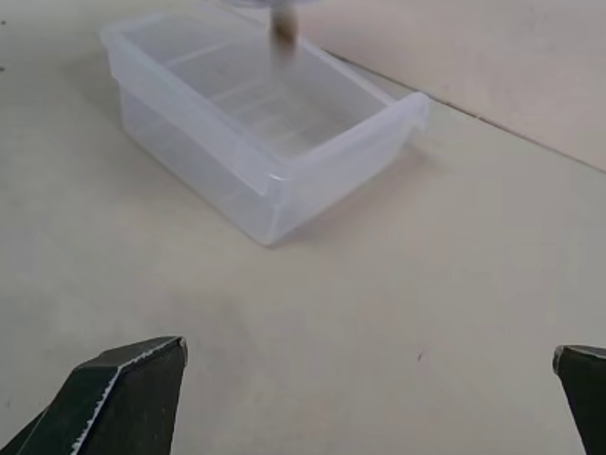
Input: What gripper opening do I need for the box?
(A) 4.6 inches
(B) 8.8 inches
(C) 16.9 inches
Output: A
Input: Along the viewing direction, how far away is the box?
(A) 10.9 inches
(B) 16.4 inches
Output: A
